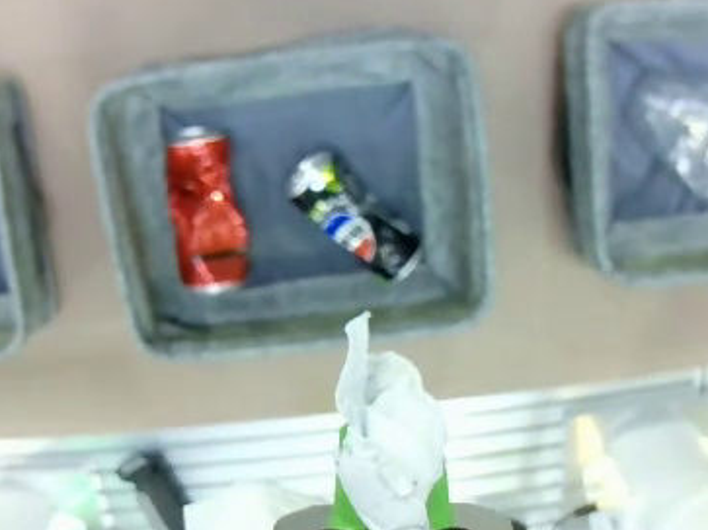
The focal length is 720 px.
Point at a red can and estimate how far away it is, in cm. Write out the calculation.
Position in the image: (205, 207)
Edges: (194, 127), (220, 290)
Size in the image = √((220 - 194)² + (290 - 127)²) = 165 px
True size ≈ 13.1 cm
Depth = focal length × true size / size in the image = 720 × 13.1 / 165 = 57.2 cm
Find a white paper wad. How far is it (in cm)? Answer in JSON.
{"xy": [383, 431], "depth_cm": 12.4}
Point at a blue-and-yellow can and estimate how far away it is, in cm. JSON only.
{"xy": [354, 217], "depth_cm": 55.5}
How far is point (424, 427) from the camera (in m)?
0.126
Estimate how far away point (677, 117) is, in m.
0.570
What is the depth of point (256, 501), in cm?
85.5
